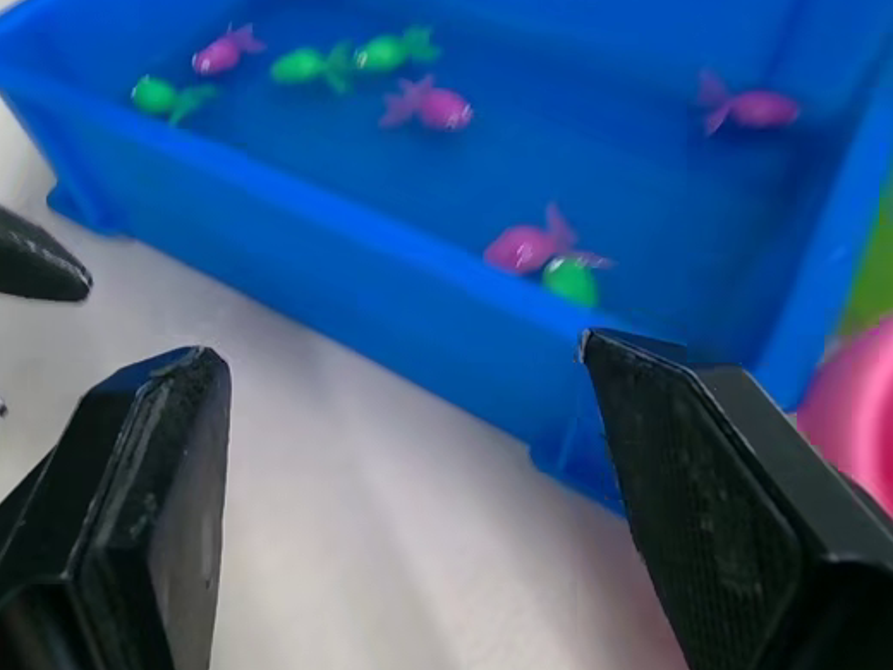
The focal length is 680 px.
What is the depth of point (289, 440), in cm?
23.7
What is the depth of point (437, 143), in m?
0.294
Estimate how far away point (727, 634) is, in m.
0.065
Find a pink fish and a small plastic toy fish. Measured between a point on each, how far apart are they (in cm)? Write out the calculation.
Pink fish: pixel (443, 110), depth ≈ 29.1 cm
Small plastic toy fish: pixel (753, 110), depth ≈ 27.0 cm
Difference across the image ≈ 12.4 cm
Depth difference = 29.1 − 27.0 = 2.1 cm
Distance = √(difference across the image² + depth difference²) = √(12.4² + 2.1²) = 12.6 cm
